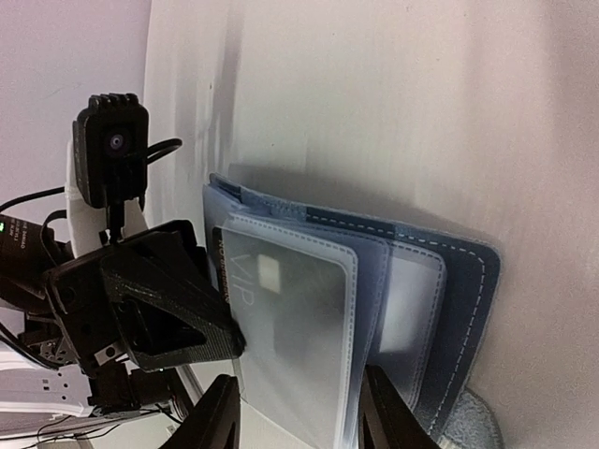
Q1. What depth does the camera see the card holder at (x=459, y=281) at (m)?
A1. 0.075 m.

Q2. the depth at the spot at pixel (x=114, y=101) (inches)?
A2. 4.9 in.

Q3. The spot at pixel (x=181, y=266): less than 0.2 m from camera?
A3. yes

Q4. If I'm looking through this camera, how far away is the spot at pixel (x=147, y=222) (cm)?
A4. Roughly 51.4 cm.

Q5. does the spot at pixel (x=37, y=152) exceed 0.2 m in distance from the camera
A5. yes

